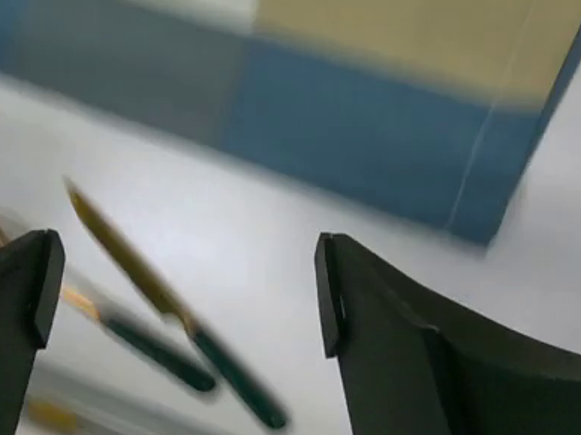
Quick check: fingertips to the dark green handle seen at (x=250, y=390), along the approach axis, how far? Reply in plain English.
About 4.2 cm along the axis.
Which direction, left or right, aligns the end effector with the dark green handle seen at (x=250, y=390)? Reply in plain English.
For the dark green handle seen at (x=250, y=390), it's right.
